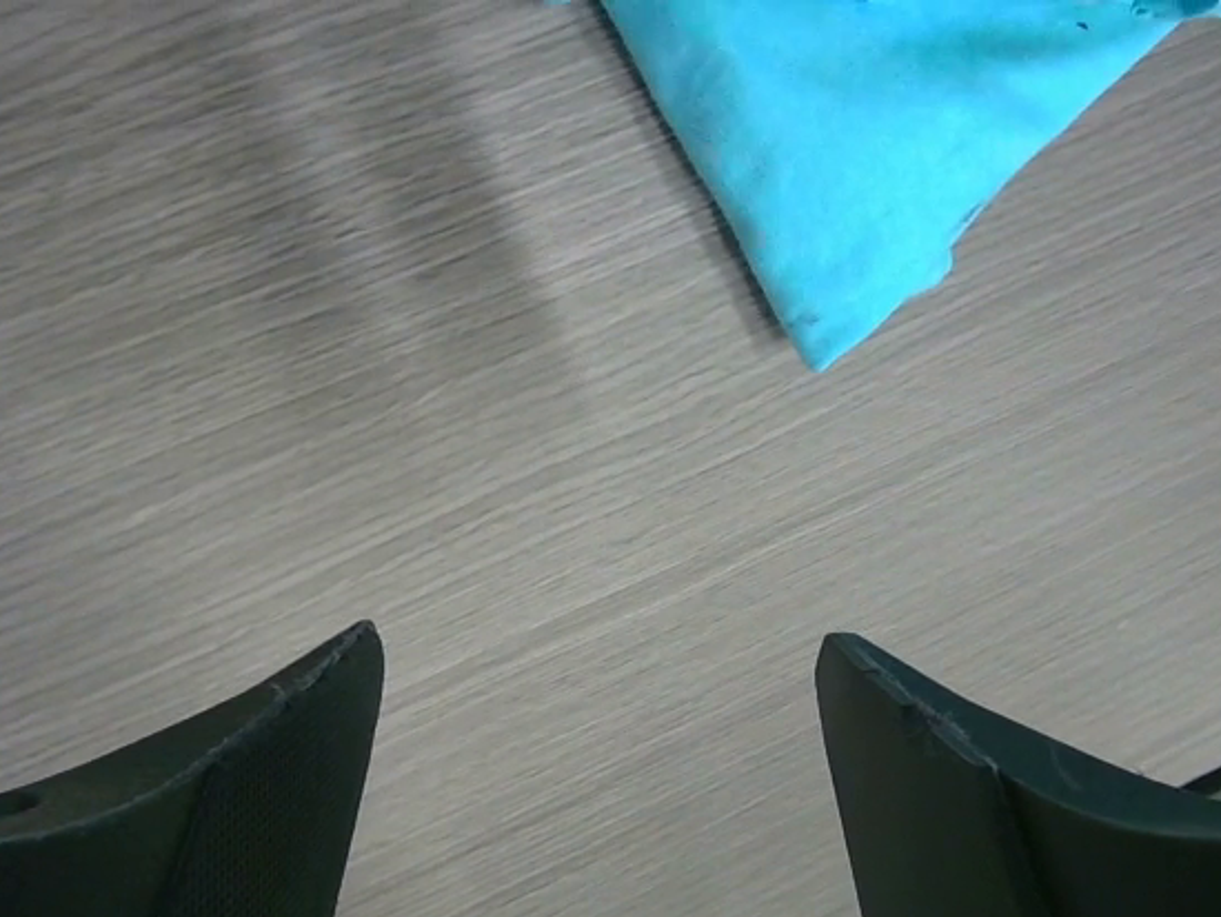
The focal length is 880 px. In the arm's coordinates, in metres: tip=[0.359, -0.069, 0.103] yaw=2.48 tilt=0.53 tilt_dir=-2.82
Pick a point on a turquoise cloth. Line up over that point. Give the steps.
Turquoise cloth: at (849, 132)
Going straight down, the gripper lands at: (500, 463)
Offset right in the image ≈ 0.077 m
Offset up in the image ≈ 0.080 m
Image right, in the arm's axes = (cos(yaw), sin(yaw)) = (cos(2.48), sin(2.48)) = (-0.789, 0.614)
Image up, in the arm's axes = (-sin(yaw), cos(yaw)) = (-0.614, -0.789)
Move = offset right × image right + offset up × image up = 0.077 × (-0.789, 0.614) + 0.080 × (-0.614, -0.789) = (-0.110, -0.016) m
New position = tip + move = (0.359, -0.069) + (-0.110, -0.016) = (0.249, -0.085) m
Distance to move = √((-0.110)² + (-0.016)²) = 0.111 m
Lined up to begin with (within 0.02 m)? 0.111 ≥ 0.02, so no
